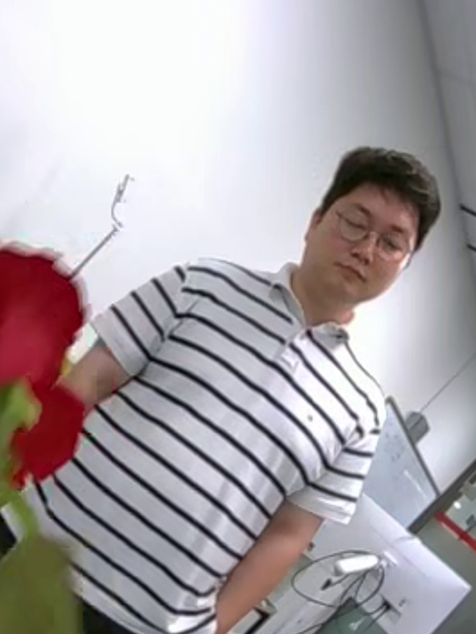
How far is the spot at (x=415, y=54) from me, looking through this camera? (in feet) 10.2 feet
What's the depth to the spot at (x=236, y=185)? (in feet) 8.9 feet
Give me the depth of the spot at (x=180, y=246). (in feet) 8.7 feet
